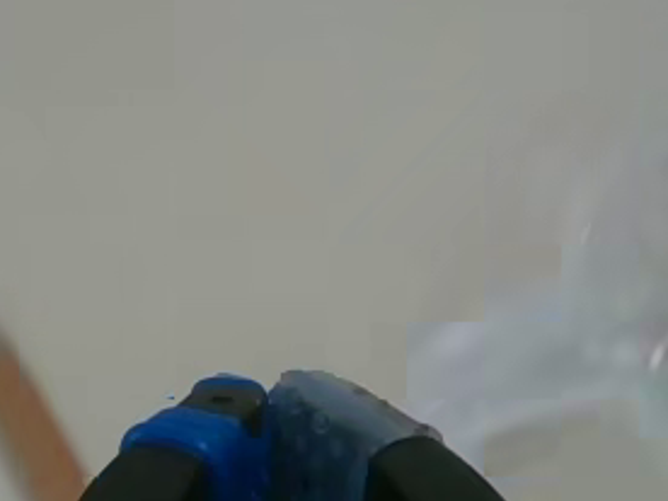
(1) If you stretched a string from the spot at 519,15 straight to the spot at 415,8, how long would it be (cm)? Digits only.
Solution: 3.9
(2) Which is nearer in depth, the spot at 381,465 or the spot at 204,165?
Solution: spot at 381,465
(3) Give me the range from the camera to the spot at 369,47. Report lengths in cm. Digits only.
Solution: 37.3
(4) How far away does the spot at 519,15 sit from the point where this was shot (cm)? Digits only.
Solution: 36.1
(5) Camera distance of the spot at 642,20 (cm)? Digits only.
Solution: 34.7
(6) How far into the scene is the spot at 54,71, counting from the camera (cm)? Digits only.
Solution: 41.2
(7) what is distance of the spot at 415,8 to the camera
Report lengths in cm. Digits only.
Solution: 37.6
